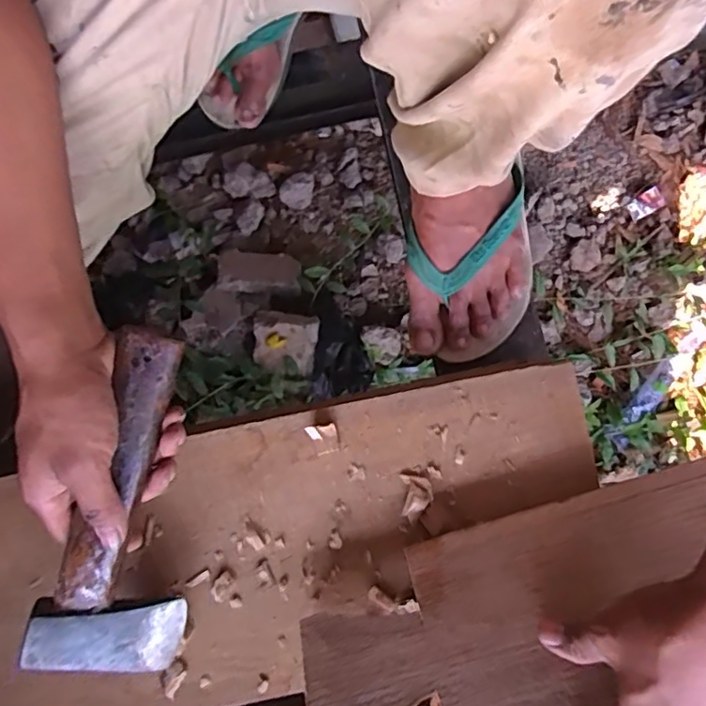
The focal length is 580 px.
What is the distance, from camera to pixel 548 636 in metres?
0.367

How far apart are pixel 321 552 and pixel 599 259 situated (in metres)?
1.235

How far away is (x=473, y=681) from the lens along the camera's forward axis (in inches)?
14.71

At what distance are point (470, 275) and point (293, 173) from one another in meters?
1.168

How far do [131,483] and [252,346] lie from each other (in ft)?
3.533

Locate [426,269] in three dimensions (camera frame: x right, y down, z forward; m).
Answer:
(0.063, -0.071, 0.482)

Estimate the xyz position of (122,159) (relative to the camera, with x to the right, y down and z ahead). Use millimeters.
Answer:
(-169, -146, 449)

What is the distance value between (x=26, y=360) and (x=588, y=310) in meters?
1.351

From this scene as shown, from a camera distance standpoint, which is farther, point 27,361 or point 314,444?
point 314,444

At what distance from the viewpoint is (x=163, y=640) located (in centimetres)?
44.0

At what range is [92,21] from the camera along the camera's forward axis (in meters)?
0.374

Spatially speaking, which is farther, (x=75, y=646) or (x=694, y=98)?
(x=694, y=98)

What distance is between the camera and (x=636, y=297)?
4.637 feet

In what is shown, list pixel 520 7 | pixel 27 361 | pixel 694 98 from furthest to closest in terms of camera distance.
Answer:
1. pixel 694 98
2. pixel 27 361
3. pixel 520 7

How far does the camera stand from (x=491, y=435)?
0.442 m

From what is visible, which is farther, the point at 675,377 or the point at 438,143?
the point at 675,377

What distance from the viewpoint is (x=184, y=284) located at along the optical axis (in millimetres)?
1522

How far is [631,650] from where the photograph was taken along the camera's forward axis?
0.985 ft

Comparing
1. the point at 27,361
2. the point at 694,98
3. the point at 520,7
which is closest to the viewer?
the point at 520,7

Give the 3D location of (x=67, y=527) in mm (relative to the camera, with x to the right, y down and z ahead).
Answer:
(-184, 113, 417)

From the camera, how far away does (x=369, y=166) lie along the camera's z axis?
1.543m

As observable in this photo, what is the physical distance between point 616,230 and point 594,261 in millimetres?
98

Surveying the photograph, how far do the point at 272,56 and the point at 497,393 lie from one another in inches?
18.20
